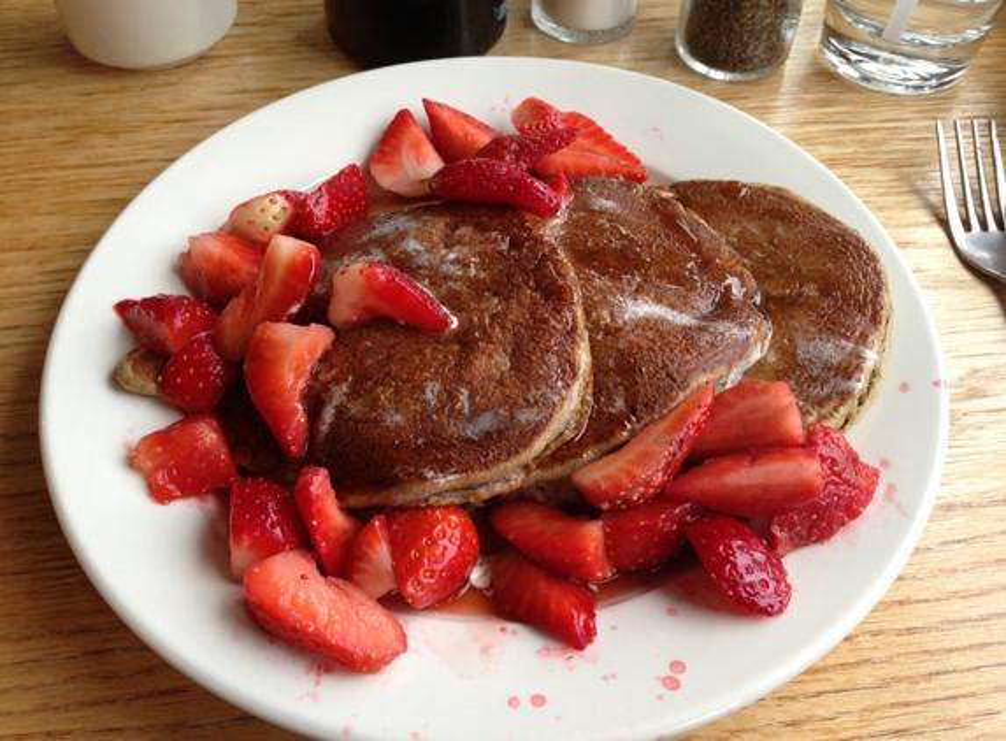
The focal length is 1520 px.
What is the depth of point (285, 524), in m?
0.421
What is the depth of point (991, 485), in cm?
47.4
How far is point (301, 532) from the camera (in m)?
0.422
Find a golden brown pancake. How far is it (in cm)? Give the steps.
Position in the image: (648, 311)
Edges: (560, 497), (662, 192)
Span in pixels = √((662 − 560)² + (497 − 192)²) = 322 px
Physical span ≈ 9.7 cm
Distance from the camera = focal length × physical span / span in pixels = 1520 × 9.7 / 322 = 45.8 cm
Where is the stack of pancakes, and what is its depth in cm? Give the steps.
Position in the image: (587, 330)
Edges: (308, 399), (876, 262)
Span in pixels = √((876 − 308)² + (399 − 262)²) = 584 px
Physical span ≈ 17.5 cm
Distance from the camera = focal length × physical span / span in pixels = 1520 × 17.5 / 584 = 45.5 cm
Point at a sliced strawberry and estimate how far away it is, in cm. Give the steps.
Position in the image: (322, 611)
Edges: (246, 571), (401, 654)
Span in pixels = √((401 − 246)² + (654 − 571)²) = 176 px
Physical span ≈ 4.6 cm
Distance from the camera = focal length × physical span / span in pixels = 1520 × 4.6 / 176 = 39.7 cm
